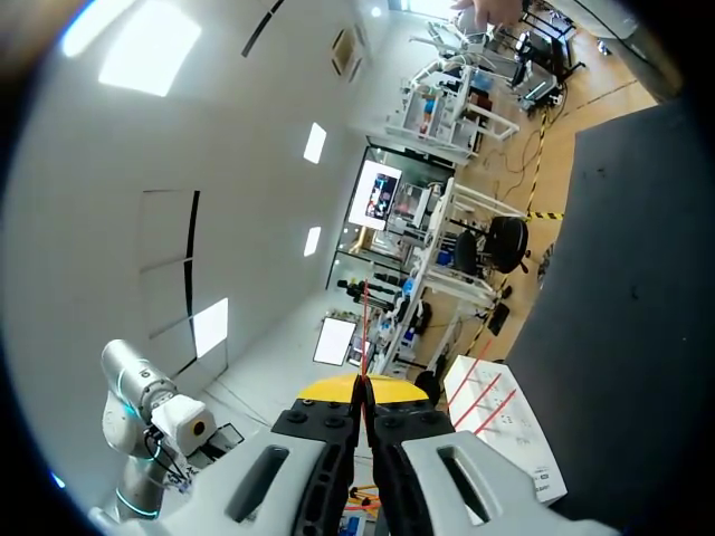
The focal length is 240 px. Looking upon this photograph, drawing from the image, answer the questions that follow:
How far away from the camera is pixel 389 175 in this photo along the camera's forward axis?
201.1 centimetres

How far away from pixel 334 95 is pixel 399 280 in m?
3.977

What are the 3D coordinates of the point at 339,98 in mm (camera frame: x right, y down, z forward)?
(-411, -2956, 3173)

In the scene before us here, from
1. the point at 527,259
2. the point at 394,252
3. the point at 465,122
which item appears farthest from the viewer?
the point at 394,252

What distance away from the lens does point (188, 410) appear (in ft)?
0.657

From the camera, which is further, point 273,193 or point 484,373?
point 273,193

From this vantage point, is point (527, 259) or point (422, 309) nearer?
point (527, 259)

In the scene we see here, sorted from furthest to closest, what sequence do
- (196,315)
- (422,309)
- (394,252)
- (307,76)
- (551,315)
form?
(394,252)
(422,309)
(307,76)
(196,315)
(551,315)

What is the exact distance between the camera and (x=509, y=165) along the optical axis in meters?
2.084

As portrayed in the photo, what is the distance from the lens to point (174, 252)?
1.470 metres

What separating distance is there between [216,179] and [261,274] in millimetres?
1751

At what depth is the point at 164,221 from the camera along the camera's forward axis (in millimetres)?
1260

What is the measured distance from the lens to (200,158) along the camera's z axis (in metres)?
1.370

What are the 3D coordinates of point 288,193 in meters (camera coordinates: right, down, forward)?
(-1.058, -1.132, 3.095)

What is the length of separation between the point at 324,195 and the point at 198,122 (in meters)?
3.297

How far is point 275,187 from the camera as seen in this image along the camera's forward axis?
8.868 feet

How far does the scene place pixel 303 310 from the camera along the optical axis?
5.048 m

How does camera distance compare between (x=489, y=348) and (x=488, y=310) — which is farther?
(x=488, y=310)

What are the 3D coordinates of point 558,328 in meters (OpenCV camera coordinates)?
(0.287, 0.082, 0.252)

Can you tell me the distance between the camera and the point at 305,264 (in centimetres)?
477.7

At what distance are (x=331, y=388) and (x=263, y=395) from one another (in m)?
3.242

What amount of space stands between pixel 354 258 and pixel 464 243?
461.0 centimetres

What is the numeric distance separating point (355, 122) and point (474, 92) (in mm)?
2480
